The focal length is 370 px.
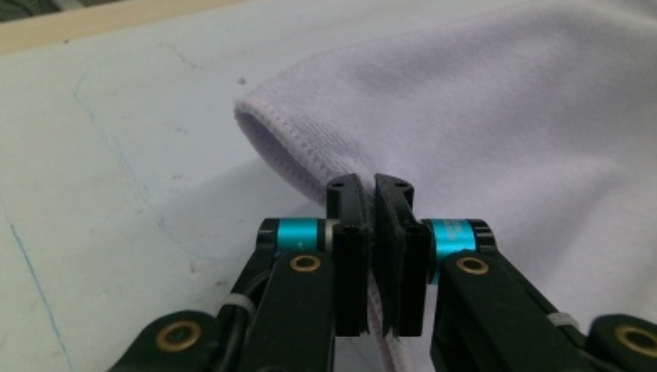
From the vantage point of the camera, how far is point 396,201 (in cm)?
9.6

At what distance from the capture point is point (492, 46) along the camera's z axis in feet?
0.669

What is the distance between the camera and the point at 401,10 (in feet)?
1.151

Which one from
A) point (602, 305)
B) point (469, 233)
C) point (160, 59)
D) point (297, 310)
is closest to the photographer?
point (297, 310)

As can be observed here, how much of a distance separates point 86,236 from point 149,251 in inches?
1.18

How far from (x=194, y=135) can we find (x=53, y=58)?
0.117 metres

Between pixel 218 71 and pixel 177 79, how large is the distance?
0.028m

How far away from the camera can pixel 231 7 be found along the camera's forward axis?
308 mm

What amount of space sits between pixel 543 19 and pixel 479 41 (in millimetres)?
51

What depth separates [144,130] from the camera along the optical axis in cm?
21.2

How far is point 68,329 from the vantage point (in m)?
0.144

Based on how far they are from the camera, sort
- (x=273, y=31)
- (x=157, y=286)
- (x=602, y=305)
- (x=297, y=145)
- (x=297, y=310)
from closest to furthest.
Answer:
(x=297, y=310), (x=297, y=145), (x=157, y=286), (x=602, y=305), (x=273, y=31)

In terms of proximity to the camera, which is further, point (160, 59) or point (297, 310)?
point (160, 59)

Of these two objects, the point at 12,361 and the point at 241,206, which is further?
the point at 241,206

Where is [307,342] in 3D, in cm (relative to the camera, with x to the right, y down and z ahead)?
(-0.3, 2.3, 5.3)

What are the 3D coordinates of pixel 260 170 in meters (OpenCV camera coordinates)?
(-0.038, -0.009, 0.206)

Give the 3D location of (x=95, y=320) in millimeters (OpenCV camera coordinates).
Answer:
(-95, 55, 147)

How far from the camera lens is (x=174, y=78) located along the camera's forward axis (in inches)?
9.57

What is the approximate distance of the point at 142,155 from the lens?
200 mm

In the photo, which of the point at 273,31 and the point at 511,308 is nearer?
the point at 511,308

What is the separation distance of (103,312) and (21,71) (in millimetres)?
175

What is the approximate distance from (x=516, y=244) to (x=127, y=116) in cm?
22.7

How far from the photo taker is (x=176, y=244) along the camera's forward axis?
0.172 meters
